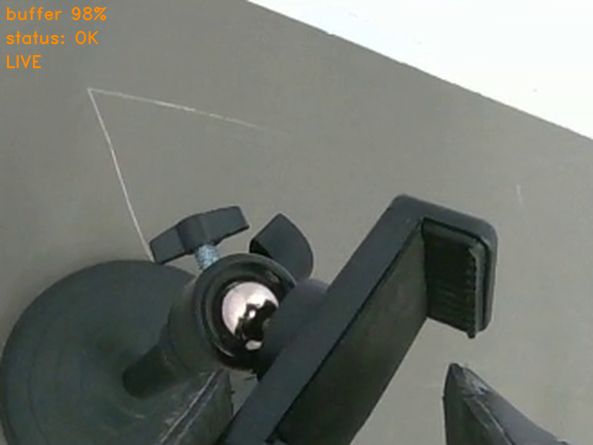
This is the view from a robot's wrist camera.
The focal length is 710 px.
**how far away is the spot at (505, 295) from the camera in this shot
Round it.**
Estimated at 40 centimeters.

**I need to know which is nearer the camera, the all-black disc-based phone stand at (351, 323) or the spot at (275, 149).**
the all-black disc-based phone stand at (351, 323)

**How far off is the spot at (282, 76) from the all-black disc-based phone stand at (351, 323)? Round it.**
Best guess: 29 centimeters.

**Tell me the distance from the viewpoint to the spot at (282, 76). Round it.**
40 centimeters from the camera.

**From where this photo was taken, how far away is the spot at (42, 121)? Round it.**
About 34 centimeters.

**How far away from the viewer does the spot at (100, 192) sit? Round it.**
Roughly 34 centimeters.

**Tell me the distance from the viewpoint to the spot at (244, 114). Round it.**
39 centimeters from the camera.

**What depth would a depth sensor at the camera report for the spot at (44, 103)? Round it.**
Depth: 35 centimeters.

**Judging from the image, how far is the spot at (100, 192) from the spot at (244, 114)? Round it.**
Around 9 centimeters, point to point.

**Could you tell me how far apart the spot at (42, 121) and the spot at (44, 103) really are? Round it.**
~1 centimeter

